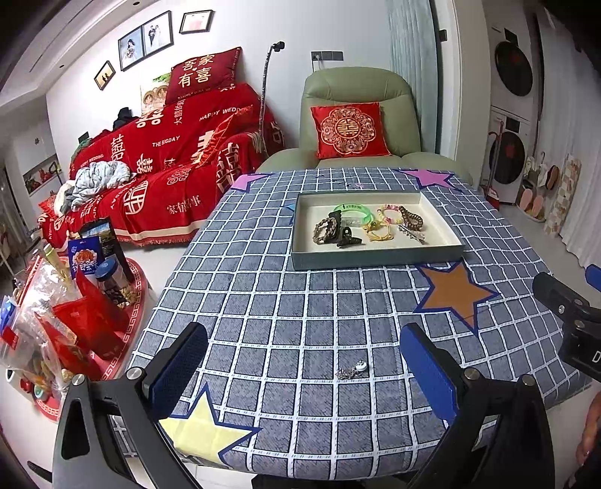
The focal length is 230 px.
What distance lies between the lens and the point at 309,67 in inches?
55.42

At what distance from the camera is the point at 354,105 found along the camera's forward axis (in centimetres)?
113.7

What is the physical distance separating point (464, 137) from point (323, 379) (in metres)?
1.529

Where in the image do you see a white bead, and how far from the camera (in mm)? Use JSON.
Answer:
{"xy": [362, 366], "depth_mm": 224}

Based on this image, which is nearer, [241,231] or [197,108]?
[241,231]

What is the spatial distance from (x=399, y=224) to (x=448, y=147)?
1.233 metres

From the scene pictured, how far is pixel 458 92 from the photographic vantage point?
870 millimetres

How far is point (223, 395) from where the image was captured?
21.3 cm

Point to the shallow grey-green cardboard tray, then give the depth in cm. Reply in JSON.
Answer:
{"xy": [376, 256], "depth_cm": 33.4}

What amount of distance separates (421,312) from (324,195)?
12.72 inches

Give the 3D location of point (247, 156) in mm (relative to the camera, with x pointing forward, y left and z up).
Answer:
(1054, 278, 501)

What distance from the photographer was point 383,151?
1132 millimetres

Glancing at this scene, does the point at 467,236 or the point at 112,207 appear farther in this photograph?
the point at 112,207

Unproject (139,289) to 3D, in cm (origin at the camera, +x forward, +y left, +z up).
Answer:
(64.3, 56.0, -11.0)

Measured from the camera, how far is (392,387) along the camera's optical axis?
20.6cm

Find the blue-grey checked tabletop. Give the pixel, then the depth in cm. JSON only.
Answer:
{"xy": [301, 301], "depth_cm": 31.3}

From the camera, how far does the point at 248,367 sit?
24.1cm

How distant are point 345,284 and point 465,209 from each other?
0.415 metres

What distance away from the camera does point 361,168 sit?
0.696 metres

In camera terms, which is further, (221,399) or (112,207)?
(112,207)
